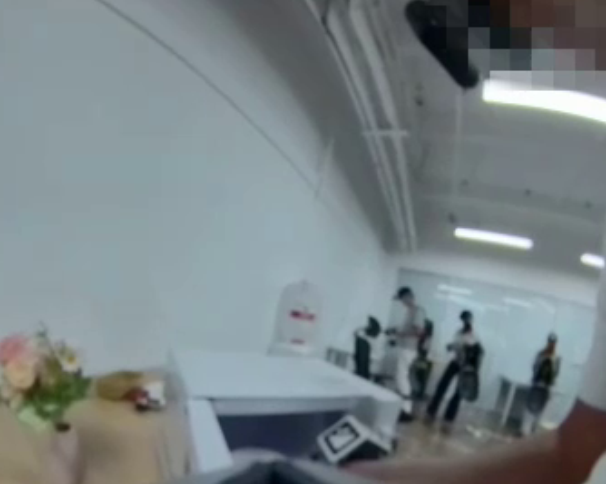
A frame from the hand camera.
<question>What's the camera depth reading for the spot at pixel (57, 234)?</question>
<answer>67.3 cm</answer>
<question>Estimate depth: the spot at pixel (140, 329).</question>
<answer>93.8 cm</answer>
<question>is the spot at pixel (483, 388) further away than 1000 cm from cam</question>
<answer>No</answer>
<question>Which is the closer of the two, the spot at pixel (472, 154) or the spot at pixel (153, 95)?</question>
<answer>The spot at pixel (153, 95)</answer>
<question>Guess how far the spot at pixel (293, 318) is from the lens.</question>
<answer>189.6 cm</answer>
